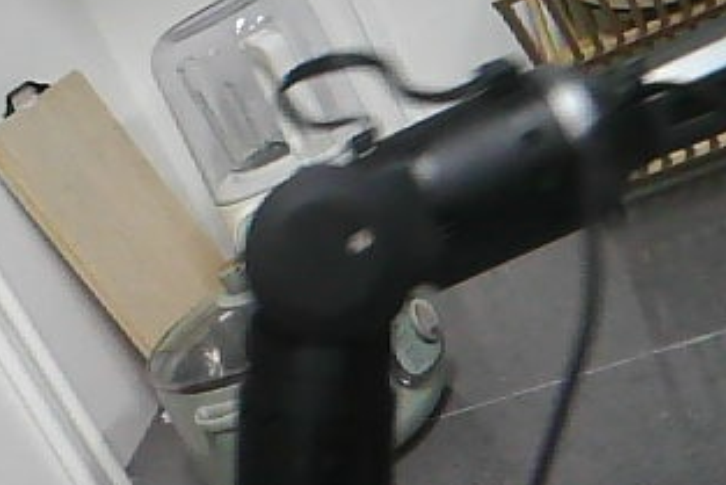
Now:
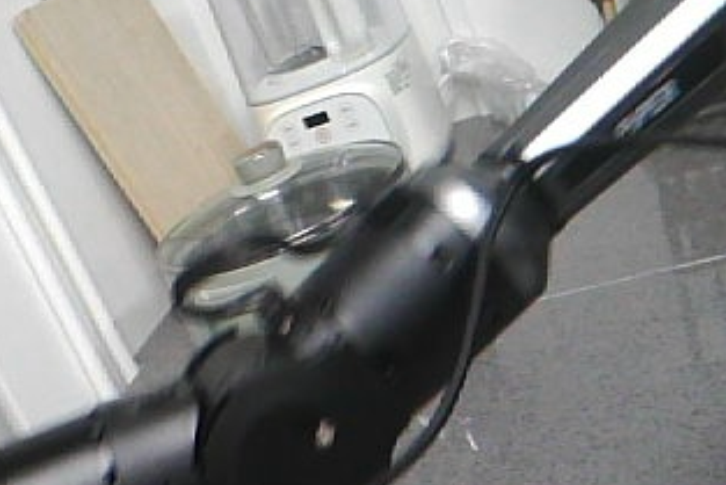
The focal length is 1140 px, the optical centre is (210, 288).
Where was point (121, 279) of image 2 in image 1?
[107, 393]
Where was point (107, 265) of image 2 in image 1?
[93, 381]
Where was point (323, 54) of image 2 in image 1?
[286, 150]
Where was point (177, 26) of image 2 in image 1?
[135, 129]
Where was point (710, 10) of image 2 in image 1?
moved
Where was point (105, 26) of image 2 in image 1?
[69, 140]
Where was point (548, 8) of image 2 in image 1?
hidden
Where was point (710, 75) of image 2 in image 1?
moved
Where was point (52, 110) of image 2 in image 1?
[25, 230]
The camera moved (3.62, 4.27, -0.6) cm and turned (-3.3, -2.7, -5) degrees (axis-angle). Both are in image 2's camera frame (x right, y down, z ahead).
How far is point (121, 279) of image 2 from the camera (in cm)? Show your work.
Match in image 1: (107, 393)
Lens distortion: small
Corrected for the turn = (107, 393) rotated by (3.3, 2.7, 5) degrees = (155, 320)
Parallax in y = 320 - 279 = 41 px
Pixels from centre = 320 - 288 = 32 px
Depth = (focal length * move down - pixels from centre * move ahead) / parallax = (1140 * 4.27 - 32 * (-0.6)) / 41 = (4867.8 - (-19.2)) / 41 = 4887 / 41 = 119.2 cm
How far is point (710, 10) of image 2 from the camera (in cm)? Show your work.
Match in image 1: it moved, so can't triangulate
Depth by eye ~ 34.0 cm
